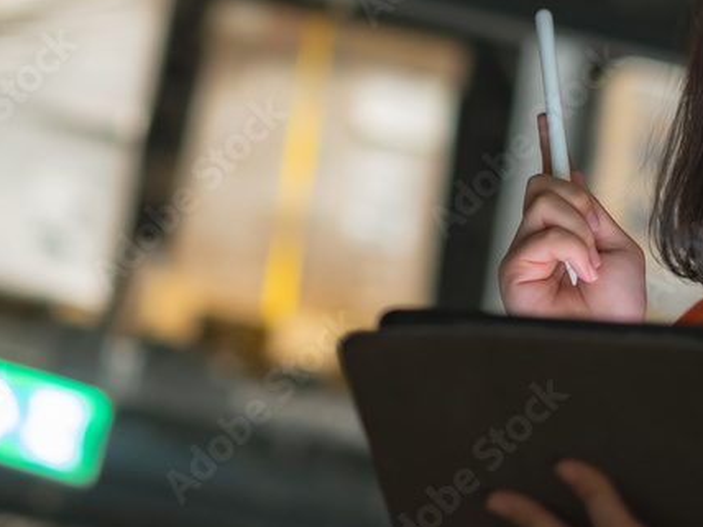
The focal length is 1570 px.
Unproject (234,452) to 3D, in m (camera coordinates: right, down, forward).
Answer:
(-0.60, 0.96, 8.07)

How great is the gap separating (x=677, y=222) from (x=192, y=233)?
19.5ft

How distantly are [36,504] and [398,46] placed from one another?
3216 millimetres

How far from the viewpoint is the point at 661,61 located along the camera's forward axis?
11.8 feet

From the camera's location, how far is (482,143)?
800 centimetres

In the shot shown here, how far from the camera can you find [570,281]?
5.40 ft

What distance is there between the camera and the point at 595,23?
3554 millimetres

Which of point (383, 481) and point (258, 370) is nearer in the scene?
point (383, 481)

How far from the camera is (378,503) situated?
27.8 ft

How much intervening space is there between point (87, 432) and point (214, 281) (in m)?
1.05

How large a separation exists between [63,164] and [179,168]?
0.59m

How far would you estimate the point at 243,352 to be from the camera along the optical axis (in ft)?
25.1

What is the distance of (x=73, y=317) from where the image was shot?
746 cm

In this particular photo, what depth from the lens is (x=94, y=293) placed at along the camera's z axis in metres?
7.51

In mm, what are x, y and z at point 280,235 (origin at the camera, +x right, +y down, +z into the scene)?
(-351, -138, 7699)

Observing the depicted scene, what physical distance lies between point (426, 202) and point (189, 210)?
1.22 m

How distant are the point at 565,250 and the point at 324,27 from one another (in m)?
6.54

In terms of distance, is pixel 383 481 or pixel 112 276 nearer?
pixel 383 481

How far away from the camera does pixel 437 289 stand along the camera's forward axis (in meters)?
7.83

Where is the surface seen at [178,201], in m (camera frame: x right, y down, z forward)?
(-0.85, -0.31, 7.65)

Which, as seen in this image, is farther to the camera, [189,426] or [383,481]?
[189,426]
